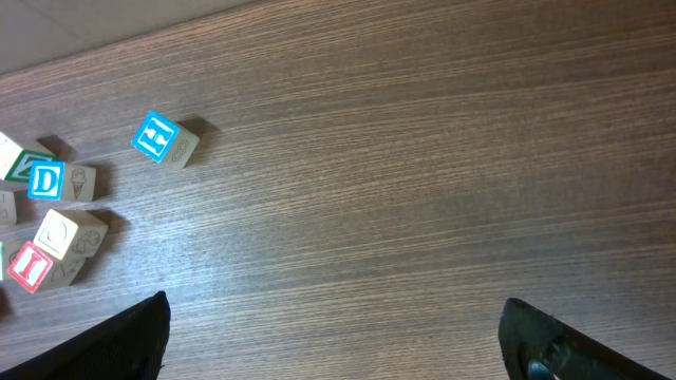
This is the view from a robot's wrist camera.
Q1. From the camera's point of view, is the point at (x=135, y=174) more than 200 mm away? Write 1 for yes and 0 for no.
A1. 1

Q2. Can you measure the point at (x=290, y=165) to the point at (x=135, y=174)? Give it in millimetres. No need to be exact. Reply in plain English.
A2. As the crow flies, the point at (x=290, y=165) to the point at (x=135, y=174) is 134 mm.

Q3. Depth estimate for the point at (x=379, y=18), please. Give it in millimetres. No need to be exact. Reply in plain English.
A3. The camera is separated from the point at (x=379, y=18) by 269 mm.

Q4. Looking at this photo, what's the depth of the point at (x=290, y=165)? Give it in millimetres. No need to be exact. Reply in plain English.
A4. Along the camera's viewing axis, the point at (x=290, y=165) is 267 mm out.

Q5. Say the depth of the point at (x=313, y=290). Give it in millimetres. No need to be exact. Reply in plain English.
A5. Judging by eye, the point at (x=313, y=290) is 255 mm from the camera.

Q6. Estimate the distance from the camera to the point at (x=672, y=226). Give it in millimetres. No need to be exact. Reply in plain English.
A6. The scene depth at the point at (x=672, y=226) is 227 mm.

Q7. Find the depth of the point at (x=459, y=263). Give it in millimetres. No need to be exact. Reply in plain English.
A7. From the lens, the point at (x=459, y=263) is about 243 mm away.

